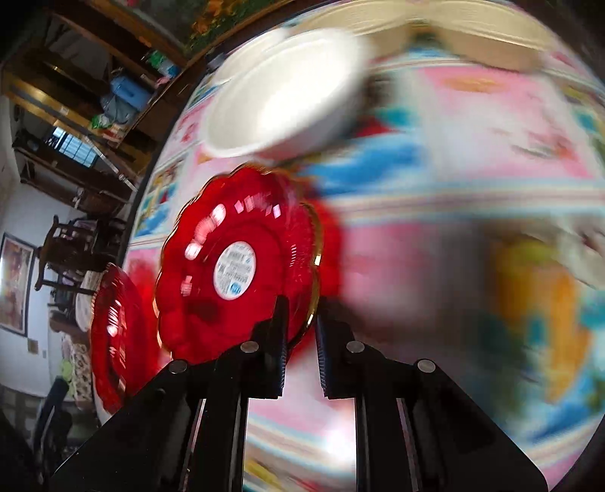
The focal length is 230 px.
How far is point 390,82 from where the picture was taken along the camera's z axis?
0.157m

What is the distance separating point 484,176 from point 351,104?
10.4 cm

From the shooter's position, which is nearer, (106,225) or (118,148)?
(106,225)

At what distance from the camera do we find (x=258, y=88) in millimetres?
195

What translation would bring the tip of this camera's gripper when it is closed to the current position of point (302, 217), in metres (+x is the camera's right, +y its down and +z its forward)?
(0.001, -0.053, 0.004)

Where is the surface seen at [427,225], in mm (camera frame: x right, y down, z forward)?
(71, -12, 116)

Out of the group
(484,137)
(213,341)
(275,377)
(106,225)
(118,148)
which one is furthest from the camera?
(118,148)

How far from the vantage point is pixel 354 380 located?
2.66 inches

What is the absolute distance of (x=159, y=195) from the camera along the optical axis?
1.031 ft

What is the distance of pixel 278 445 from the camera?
0.368ft

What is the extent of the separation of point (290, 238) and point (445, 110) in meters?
0.150

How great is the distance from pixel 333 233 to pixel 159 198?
0.298 metres

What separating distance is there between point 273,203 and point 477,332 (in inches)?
5.81

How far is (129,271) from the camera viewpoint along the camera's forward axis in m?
0.303

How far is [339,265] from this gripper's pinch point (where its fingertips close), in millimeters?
35

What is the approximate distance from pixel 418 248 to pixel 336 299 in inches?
2.13

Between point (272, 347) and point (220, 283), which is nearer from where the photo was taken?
point (272, 347)

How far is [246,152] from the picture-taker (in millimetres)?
134

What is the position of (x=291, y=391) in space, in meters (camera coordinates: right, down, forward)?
(-0.005, 0.088, 0.123)

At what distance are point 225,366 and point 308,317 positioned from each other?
0.049m

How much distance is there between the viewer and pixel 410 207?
0.123 meters

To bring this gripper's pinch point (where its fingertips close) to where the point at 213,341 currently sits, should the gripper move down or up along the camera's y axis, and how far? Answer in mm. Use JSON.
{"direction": "down", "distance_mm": 34}

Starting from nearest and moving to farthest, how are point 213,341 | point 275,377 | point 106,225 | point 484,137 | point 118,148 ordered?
point 275,377, point 484,137, point 213,341, point 106,225, point 118,148

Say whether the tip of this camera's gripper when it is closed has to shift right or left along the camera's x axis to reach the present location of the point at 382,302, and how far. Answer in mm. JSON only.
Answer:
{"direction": "right", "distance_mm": 43}

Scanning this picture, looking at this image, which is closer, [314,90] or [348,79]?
[348,79]

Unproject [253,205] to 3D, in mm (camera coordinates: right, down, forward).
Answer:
(-34, -31, 169)

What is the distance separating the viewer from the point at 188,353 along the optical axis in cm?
14.9
